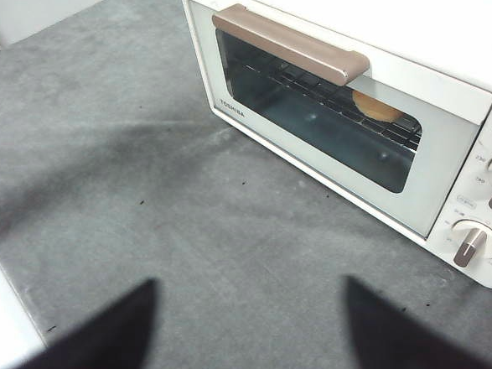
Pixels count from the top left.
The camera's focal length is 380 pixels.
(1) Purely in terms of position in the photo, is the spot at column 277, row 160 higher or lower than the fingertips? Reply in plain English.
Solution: In the photo, the spot at column 277, row 160 appears higher than the fingertips.
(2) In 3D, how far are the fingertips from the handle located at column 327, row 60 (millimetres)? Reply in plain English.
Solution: Straight-line range from the fingertips to the handle located at column 327, row 60: 182 millimetres.
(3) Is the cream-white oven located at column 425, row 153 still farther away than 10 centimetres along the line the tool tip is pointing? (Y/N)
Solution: Y
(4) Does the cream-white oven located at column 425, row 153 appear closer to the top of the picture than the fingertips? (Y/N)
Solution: Y.
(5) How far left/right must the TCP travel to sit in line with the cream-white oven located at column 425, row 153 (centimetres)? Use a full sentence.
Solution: Seen from the wrist camera, the cream-white oven located at column 425, row 153 is offset from the fingertips by 13 centimetres right.
